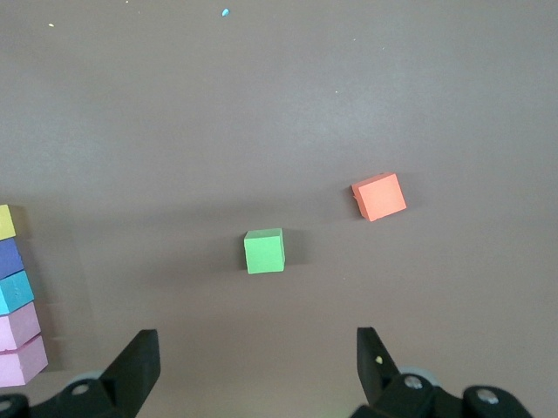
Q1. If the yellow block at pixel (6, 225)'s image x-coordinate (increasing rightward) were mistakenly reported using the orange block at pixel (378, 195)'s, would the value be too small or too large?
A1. Too large.

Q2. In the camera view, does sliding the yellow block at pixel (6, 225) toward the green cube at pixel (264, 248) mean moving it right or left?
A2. Right.

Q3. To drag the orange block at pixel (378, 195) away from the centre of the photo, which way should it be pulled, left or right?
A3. Right.

